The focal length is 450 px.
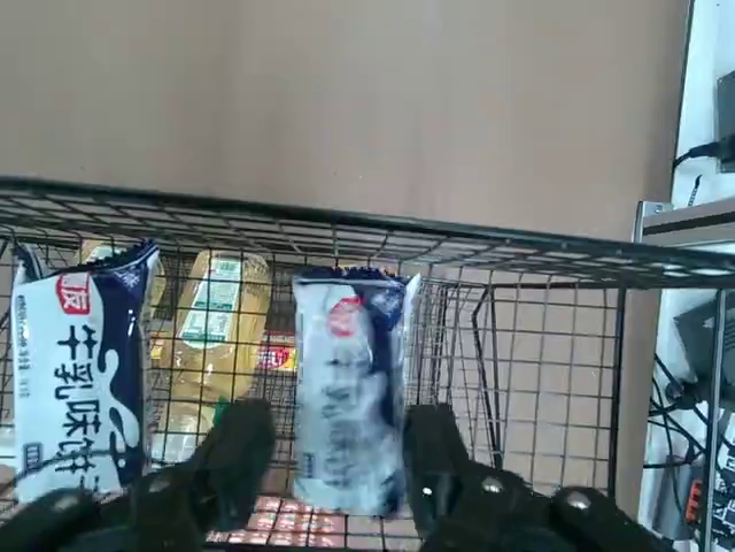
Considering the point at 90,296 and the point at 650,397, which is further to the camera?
the point at 650,397

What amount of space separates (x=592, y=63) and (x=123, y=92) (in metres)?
0.569

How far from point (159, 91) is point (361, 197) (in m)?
0.266

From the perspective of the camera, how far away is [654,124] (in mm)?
556

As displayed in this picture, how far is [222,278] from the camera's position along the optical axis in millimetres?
330

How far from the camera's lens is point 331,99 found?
1.737ft

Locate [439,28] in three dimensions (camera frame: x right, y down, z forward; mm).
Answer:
(83, -308, 539)

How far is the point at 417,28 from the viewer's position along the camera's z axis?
0.537m

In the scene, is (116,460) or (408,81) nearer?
(116,460)

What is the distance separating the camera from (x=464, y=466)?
10.2cm

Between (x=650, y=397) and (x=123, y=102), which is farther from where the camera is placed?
(x=650, y=397)

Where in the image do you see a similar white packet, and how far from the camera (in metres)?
[82, 385], 0.155 metres

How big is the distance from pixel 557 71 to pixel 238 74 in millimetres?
390

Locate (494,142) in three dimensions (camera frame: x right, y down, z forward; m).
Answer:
(0.151, -0.170, 0.543)

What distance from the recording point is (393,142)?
534mm

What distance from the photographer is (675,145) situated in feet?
1.828

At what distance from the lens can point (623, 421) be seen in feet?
1.821

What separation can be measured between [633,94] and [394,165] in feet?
1.041
